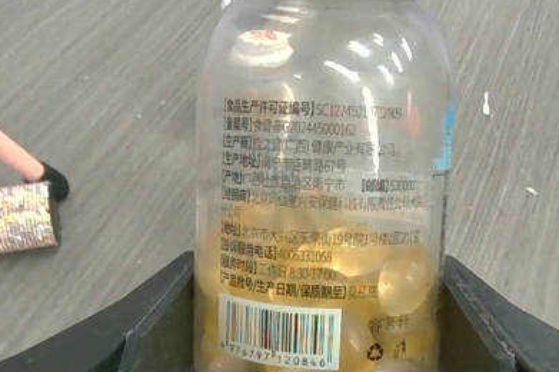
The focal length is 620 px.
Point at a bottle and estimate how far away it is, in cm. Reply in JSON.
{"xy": [323, 118], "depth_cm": 10.0}
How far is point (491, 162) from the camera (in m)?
0.469
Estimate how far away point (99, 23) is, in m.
0.506
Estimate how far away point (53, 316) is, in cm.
35.3
